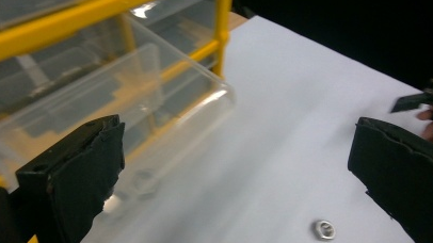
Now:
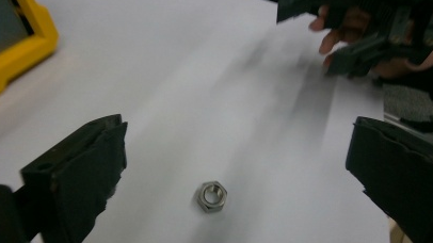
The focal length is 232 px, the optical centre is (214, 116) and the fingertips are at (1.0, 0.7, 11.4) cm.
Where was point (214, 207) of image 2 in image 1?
[327, 238]
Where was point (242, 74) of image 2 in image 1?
[346, 139]
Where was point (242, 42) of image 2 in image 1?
[348, 109]
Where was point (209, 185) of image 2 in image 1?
[324, 222]
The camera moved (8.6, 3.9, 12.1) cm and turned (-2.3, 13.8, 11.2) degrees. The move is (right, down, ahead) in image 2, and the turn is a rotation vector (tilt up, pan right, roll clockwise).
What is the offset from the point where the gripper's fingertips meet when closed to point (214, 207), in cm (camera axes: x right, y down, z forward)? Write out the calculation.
In image 1: (327, 238)
Lens distortion: small
Corrected for the turn = (327, 238) rotated by (2.3, -13.8, -11.2) degrees = (281, 200)
Disparity in x = 281 - 214 = 67 px
Pixels from centre = 281 - 214 = 67 px
Depth = (focal length × move right - pixels from centre × move ahead) / disparity = (232 × 8.6 - 67 × 12.1) / 67 = (1995.2 - 810.7) / 67 = 1184.5 / 67 = 17.7 cm
Right of the camera = (x - centre x) × depth / focal length = (214 - 214) × 17.7 / 232 = 0.0 cm
Down from the camera = (y - centre y) × depth / focal length = (207 - 116) × 17.7 / 232 = 6.9 cm
Offset = (right, down, depth) - fingertips = (0.0, 6.9, 17.7) - (1.0, 0.7, 11.4) = (-1.0, 6.2, 6.3) cm
If I closed now, would that point be between the fingertips? no
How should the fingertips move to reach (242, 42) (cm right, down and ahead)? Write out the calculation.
In image 1: (348, 109)
Lens distortion: small
Corrected for the turn = (348, 109) rotated by (2.3, -13.8, -11.2) degrees = (278, 82)
Disparity in y = 82 - 42 = 40 px
Pixels from centre = 82 - 116 = -34 px
Depth = (focal length × move down - pixels from centre × move ahead) / disparity = (232 × 3.9 - (-34) × 12.1) / 40 = (904.8 - (-411.4)) / 40 = 1316.2 / 40 = 32.9 cm
Right of the camera = (x - centre x) × depth / focal length = (242 - 214) × 32.9 / 232 = 4.0 cm
Down from the camera = (y - centre y) × depth / focal length = (42 - 116) × 32.9 / 232 = -10.5 cm
Offset = (right, down, depth) - fingertips = (4.0, -10.5, 32.9) - (1.0, 0.7, 11.4) = (3.0, -11.2, 21.5) cm
If I closed now, would that point be between the fingertips? no
